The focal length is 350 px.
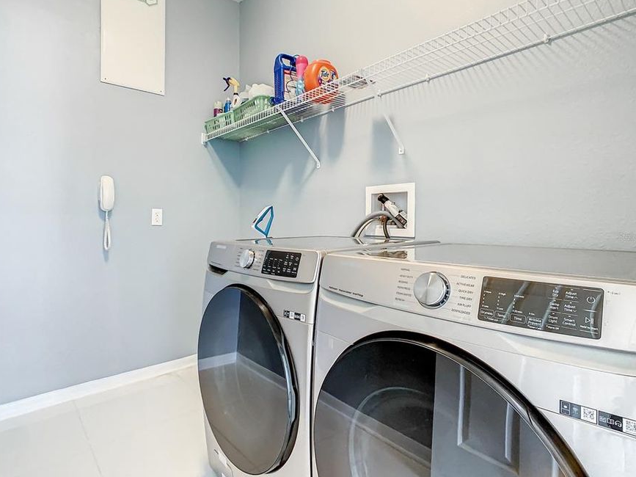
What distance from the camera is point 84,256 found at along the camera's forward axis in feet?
6.43

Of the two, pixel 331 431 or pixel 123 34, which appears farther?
pixel 123 34

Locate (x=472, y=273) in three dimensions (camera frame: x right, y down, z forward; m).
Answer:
(0.26, 0.06, 0.60)

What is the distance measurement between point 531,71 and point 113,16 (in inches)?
86.7

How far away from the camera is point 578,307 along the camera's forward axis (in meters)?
0.49

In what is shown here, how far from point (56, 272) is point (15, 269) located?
0.58 ft

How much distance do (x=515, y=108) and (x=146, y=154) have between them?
2002mm

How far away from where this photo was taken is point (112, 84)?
2015mm

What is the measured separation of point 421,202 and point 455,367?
3.10 ft

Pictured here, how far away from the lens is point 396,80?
1514 millimetres

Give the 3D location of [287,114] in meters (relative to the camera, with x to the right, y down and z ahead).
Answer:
(-0.16, -0.66, 1.86)

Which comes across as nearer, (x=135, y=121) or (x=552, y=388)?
(x=552, y=388)

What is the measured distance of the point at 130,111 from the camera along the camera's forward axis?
6.86 ft

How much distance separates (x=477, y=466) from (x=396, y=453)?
0.18 meters

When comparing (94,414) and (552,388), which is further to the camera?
(94,414)

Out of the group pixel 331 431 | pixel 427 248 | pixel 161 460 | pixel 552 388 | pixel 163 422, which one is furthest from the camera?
pixel 163 422

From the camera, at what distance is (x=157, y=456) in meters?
1.48

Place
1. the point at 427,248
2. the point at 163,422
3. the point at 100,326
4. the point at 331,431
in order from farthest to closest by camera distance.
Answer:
the point at 100,326
the point at 163,422
the point at 427,248
the point at 331,431

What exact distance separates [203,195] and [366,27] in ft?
4.80

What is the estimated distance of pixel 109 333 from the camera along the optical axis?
2070 mm

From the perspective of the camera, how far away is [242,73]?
2513mm

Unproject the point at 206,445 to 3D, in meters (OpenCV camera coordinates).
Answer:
(-0.49, 0.91, 1.52)

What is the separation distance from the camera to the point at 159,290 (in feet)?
7.41
